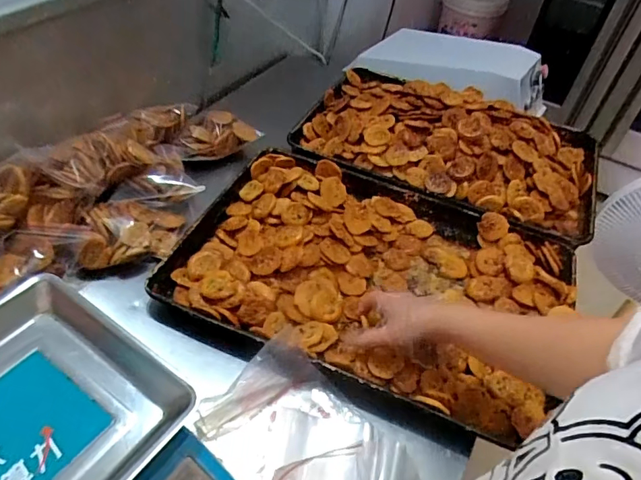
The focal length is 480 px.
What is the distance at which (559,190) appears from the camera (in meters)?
0.910

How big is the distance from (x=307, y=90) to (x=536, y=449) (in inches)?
52.36

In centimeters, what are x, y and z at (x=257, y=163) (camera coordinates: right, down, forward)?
(-12.2, -14.7, 91.3)

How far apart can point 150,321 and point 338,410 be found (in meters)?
0.314

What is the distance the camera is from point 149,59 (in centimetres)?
96.6

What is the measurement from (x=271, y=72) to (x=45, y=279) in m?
0.907

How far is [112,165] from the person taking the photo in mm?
788

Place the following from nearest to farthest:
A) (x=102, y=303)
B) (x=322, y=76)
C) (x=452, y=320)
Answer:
1. (x=452, y=320)
2. (x=102, y=303)
3. (x=322, y=76)

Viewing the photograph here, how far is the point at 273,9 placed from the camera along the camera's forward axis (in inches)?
43.72

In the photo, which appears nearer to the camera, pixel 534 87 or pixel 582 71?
pixel 534 87

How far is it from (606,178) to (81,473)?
221.1 centimetres

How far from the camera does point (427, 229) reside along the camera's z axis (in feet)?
2.884

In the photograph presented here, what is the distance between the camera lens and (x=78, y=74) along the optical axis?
90.8cm

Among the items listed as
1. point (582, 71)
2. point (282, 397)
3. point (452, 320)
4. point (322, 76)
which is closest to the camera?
point (452, 320)

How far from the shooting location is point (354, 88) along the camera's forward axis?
1.145 meters

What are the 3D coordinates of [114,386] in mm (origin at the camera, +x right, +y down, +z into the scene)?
(-222, 158, 511)

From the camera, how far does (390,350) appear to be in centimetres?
65.6

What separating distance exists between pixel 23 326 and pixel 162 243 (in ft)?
0.854

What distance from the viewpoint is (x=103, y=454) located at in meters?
0.467

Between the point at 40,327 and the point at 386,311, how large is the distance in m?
0.423

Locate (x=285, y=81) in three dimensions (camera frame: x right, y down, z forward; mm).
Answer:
(-101, -456, 1363)

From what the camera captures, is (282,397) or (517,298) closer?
(282,397)
